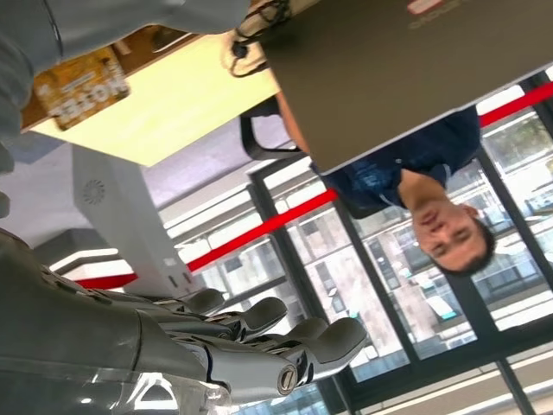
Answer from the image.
| depth of the brown card at (x=82, y=87) | 9.5 inches |
| depth margin the spot at pixel (x=194, y=240) over the spot at pixel (x=432, y=111) | 161.8 inches |
| Euclidean the brown card at (x=82, y=87)–the spot at pixel (x=249, y=52) | 13.5 inches |
| depth reading for the spot at pixel (x=465, y=35) | 15.0 inches |
| the spot at pixel (x=249, y=52) depth (from camera) | 21.3 inches |
| camera depth of the spot at pixel (x=117, y=184) | 58.1 inches |
